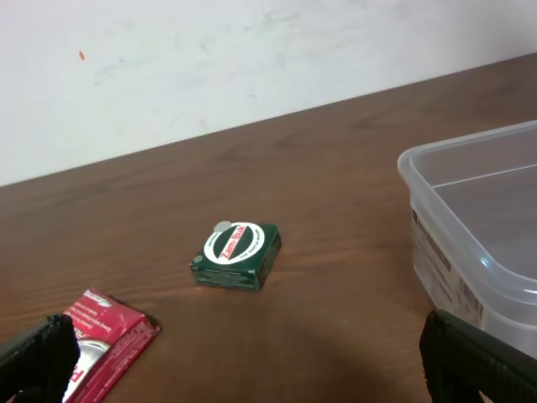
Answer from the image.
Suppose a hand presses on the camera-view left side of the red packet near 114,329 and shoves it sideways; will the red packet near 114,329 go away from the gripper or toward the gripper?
toward the gripper

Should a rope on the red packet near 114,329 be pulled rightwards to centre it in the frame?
yes

